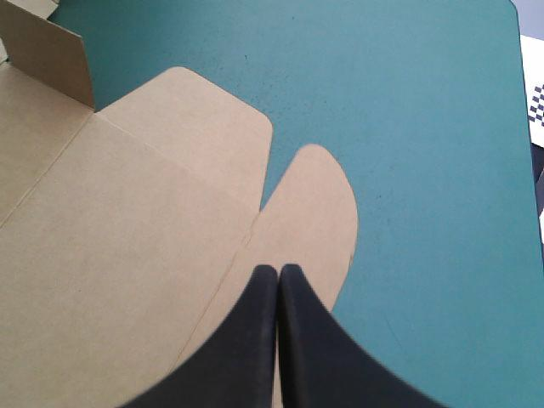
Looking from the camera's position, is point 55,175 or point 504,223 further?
point 504,223

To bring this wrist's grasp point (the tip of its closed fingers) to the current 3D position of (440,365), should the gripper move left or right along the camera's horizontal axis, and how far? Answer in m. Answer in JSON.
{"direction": "right", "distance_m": 0.154}

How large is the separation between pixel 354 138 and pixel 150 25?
267 millimetres

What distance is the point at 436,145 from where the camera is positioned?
0.486 m

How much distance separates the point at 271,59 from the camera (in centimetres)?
49.6

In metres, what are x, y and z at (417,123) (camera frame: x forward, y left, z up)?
(0.494, -0.171, 0.071)

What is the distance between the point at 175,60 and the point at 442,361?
0.409m

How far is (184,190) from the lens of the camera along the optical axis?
398 millimetres

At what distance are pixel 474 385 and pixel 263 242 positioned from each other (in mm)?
231

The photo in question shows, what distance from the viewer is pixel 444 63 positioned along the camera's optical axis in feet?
1.770

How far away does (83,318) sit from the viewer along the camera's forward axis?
33.4cm

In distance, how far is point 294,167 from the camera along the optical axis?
44.2 centimetres

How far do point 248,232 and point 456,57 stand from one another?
1.199ft

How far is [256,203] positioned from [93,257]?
153 millimetres

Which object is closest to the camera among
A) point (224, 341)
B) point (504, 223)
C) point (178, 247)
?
point (224, 341)

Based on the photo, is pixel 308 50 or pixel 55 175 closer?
pixel 55 175

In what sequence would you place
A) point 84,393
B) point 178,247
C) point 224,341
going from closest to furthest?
point 224,341 → point 84,393 → point 178,247

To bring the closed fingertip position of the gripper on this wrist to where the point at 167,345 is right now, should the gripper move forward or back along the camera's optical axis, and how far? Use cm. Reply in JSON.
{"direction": "forward", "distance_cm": 22.2}

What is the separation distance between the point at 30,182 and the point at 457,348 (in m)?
0.412

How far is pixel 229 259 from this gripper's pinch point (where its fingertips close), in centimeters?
26.8

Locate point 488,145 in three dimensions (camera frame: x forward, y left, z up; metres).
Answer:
(0.499, -0.255, 0.046)

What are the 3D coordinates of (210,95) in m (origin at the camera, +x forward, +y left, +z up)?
(0.456, 0.066, 0.096)

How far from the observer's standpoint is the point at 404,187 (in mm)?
456

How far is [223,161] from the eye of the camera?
42.3 centimetres

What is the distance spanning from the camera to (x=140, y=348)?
33.8cm

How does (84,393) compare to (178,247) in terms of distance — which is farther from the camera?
(178,247)

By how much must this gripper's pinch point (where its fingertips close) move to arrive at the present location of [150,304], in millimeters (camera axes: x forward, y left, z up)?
(229, 102, -68)
